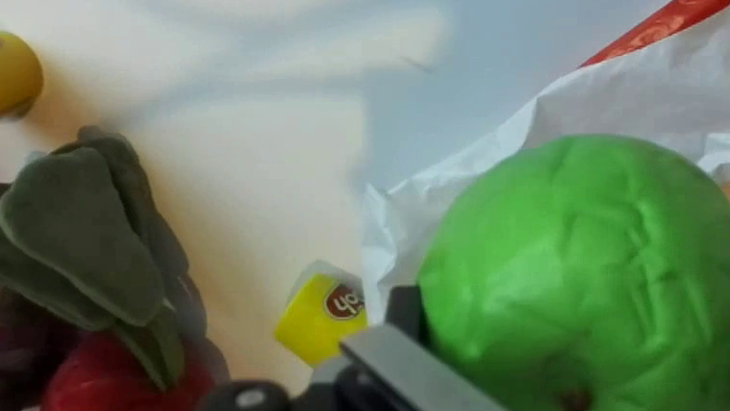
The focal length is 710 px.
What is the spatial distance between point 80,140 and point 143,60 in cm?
5.5

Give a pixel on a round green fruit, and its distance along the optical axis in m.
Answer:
(593,274), 0.125 m

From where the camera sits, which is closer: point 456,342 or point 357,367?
point 357,367

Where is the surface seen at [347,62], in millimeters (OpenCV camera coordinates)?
(-7, -62, 308)

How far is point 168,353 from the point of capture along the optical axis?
34.0 centimetres

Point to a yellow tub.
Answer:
(323, 319)

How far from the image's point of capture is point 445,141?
12.27 inches

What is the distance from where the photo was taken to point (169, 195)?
0.36m

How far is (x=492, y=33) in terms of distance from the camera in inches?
11.33

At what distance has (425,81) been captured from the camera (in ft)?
0.99

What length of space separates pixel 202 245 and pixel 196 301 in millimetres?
34

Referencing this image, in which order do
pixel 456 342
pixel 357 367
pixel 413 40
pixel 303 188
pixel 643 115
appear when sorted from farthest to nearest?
pixel 303 188 > pixel 413 40 > pixel 643 115 > pixel 456 342 > pixel 357 367

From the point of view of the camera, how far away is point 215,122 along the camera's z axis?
0.34 meters

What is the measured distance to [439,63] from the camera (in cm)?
29.9

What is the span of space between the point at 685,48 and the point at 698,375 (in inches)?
6.64

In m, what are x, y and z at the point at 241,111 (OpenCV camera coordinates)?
(-0.055, -0.043, 0.331)

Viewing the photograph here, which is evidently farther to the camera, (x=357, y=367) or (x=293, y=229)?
(x=293, y=229)

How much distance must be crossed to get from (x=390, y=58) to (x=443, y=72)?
23 millimetres

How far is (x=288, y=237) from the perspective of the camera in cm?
35.2
